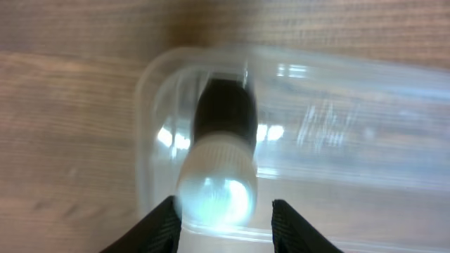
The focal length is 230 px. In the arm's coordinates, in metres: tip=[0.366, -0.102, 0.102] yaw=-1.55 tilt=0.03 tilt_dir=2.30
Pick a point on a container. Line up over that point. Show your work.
Container: at (352, 151)
Where the gripper would land: (227, 109)
Gap right in the picture ~ 0.114 m
Gap up in the picture ~ -0.038 m
Picture right, in the arm's axes = (cos(yaw), sin(yaw)) = (cos(-1.55), sin(-1.55)) = (0.021, -1.000)
Picture up, in the arm's axes = (-sin(yaw), cos(yaw)) = (1.000, 0.021)
Move = gap right * picture right + gap up * picture up = 0.114 * (0.021, -1.000) + (-0.038) * (1.000, 0.021) = (-0.036, -0.115) m
Goal = tip + move = (0.366, -0.102) + (-0.036, -0.115) = (0.330, -0.217) m
Length of the move = sqrt((-0.036)**2 + (-0.115)**2) = 0.121 m
Lined up before the move (within 0.02 m)? 0.121 >= 0.02, so no
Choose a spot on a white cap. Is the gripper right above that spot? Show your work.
White cap: at (216, 185)
Where the gripper would land: (227, 109)
Gap right in the picture ~ -0.003 m
Gap up in the picture ~ 0.021 m, after correcting for the viewing angle (in raw pixels, the point is below the landing spot)
Picture right, in the arm's axes = (cos(yaw), sin(yaw)) = (cos(-1.55), sin(-1.55)) = (0.021, -1.000)
Picture up, in the arm's axes = (-sin(yaw), cos(yaw)) = (1.000, 0.021)
Move = gap right * picture right + gap up * picture up = -0.003 * (0.021, -1.000) + 0.021 * (1.000, 0.021) = (0.021, 0.003) m
Goal = tip + move = (0.366, -0.102) + (0.021, 0.003) = (0.387, -0.099) m
Length of the move = sqrt(0.021**2 + 0.003**2) = 0.021 m
Lined up (within 0.02 m)? 0.021 >= 0.02, so no
